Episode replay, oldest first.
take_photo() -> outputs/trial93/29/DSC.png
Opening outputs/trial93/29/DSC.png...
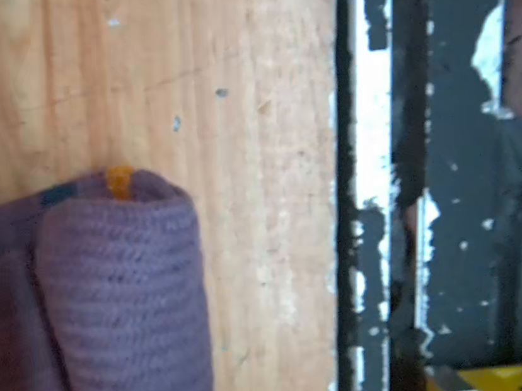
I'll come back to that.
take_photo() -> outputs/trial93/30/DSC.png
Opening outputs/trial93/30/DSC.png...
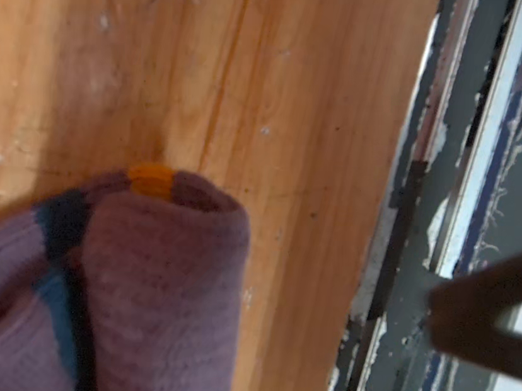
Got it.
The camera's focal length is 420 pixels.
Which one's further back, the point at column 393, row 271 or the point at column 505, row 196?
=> The point at column 505, row 196
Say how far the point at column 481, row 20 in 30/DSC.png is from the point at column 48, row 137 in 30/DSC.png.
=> ~151mm
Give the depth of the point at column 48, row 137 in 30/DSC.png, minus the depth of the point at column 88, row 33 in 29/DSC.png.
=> -23mm
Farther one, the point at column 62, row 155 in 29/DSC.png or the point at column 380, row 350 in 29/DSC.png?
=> The point at column 380, row 350 in 29/DSC.png
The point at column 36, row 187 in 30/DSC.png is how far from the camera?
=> ~71mm
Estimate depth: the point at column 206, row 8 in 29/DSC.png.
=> ~101mm
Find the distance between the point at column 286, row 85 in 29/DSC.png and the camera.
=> ~109mm
